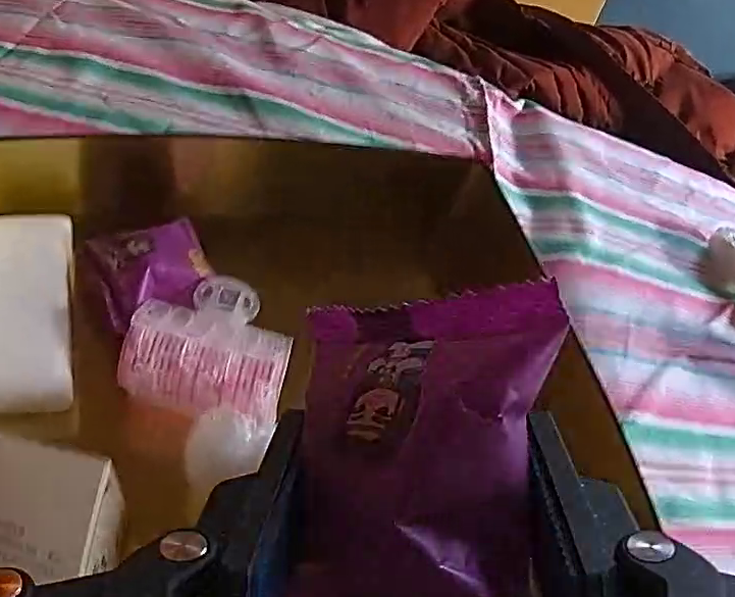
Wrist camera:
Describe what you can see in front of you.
Your black gripper jaws are holding a purple packet over an open box with a yellowish-brown inside. In the box are a smaller purple packet, a clear and pink ridged cylinder, and white box-like items on the left. The box sits on a striped cloth, with a rumpled reddish-brown fabric behind it.
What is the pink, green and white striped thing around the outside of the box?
It is a striped cloth.
Estimate the camera's range to the point at (84, 3). No need to be exact.
It's 422 mm away.
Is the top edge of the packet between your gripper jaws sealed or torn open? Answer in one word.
Sealed
